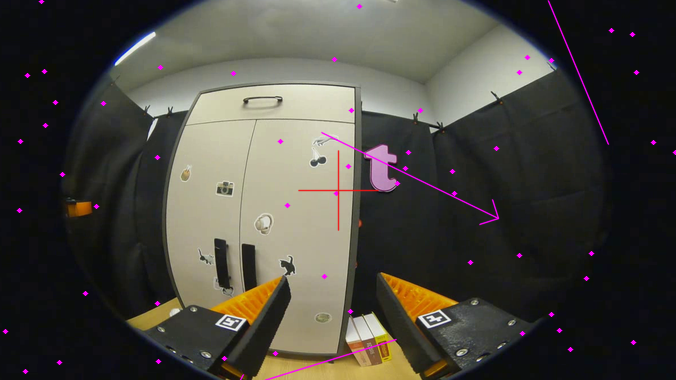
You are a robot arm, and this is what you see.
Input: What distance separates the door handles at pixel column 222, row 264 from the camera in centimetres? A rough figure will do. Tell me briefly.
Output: The camera is 32 cm from the door handles at pixel column 222, row 264.
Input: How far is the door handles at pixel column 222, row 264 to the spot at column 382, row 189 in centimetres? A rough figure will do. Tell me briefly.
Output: Roughly 83 cm.
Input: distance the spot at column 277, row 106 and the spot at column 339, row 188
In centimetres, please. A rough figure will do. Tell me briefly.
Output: roughly 32 cm
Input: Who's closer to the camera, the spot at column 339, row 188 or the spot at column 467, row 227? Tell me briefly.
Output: Closer: the spot at column 339, row 188
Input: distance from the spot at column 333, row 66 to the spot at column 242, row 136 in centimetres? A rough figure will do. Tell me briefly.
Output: ~195 cm
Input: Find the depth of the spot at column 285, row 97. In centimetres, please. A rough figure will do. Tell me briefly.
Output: Close to 47 cm.
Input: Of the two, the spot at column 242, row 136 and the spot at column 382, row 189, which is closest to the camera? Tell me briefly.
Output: The spot at column 242, row 136 is nearer the lens.
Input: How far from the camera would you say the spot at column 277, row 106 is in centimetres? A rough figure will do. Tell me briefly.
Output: Looks like 46 cm.
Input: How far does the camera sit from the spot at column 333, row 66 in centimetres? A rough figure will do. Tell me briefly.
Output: Depth: 168 cm.
